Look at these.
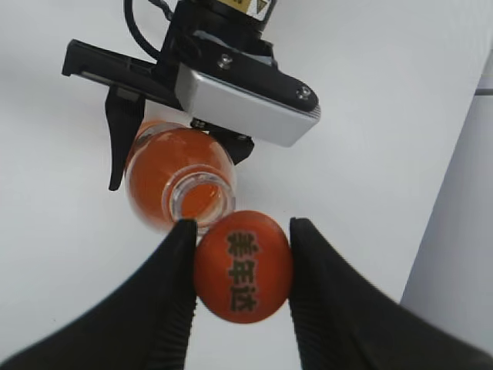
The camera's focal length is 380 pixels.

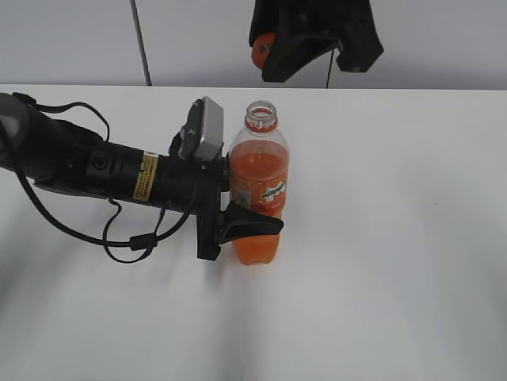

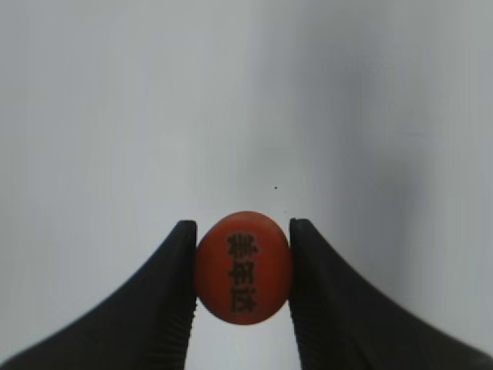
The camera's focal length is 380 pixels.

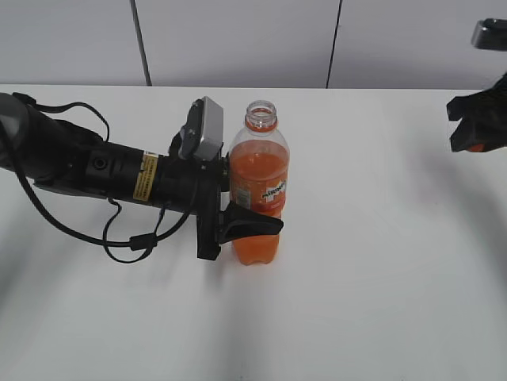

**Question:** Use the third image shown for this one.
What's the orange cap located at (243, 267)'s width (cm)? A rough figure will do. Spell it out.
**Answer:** Three centimetres.

